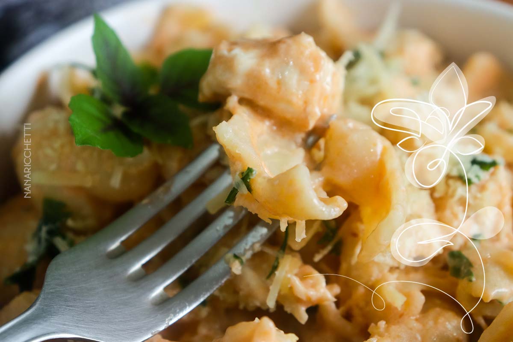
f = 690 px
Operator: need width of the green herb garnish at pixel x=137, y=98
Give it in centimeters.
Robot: 3.6 cm.
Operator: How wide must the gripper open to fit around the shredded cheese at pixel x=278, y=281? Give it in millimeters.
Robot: 2 mm.
